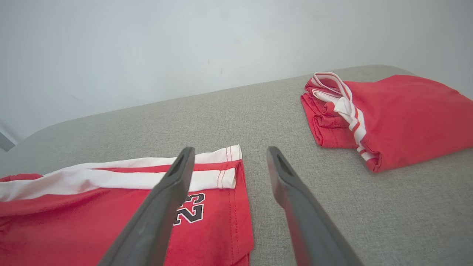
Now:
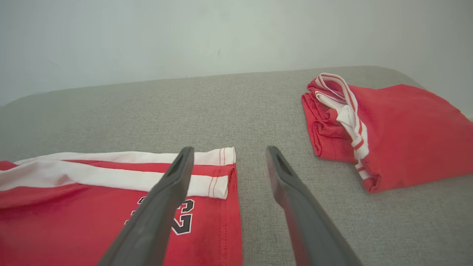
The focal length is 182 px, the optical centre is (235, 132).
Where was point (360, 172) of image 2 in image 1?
[362, 154]
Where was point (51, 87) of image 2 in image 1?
[71, 117]
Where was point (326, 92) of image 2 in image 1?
[322, 90]
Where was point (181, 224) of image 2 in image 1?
[193, 213]
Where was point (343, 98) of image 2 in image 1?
[339, 93]
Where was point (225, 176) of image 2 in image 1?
[232, 168]
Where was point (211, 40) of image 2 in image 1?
[213, 60]
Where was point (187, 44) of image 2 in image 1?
[192, 66]
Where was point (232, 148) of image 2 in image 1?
[237, 146]
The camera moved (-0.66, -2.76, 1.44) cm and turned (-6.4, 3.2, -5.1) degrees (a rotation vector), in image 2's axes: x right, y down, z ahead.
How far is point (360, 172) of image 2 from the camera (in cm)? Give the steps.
In image 1: (362, 154)
Lens distortion: small
Without the rotation = (362, 154) rotated by (6.4, -3.2, 5.1) degrees = (345, 143)
Parallax in y = 143 - 172 = -29 px
Pixels from centre = 143 - 132 = 11 px
Depth = (focal length * move down - pixels from centre * move ahead) / parallax = (182 * (-2.76) - 11 * 1.44) / (-29) = (-502.32 - 15.84) / (-29) = -518.16 / (-29) = 17.9 cm
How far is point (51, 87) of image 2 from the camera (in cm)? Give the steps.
In image 1: (71, 117)
Lens distortion: too large to triangulate
Depth ≈ 62.8 cm
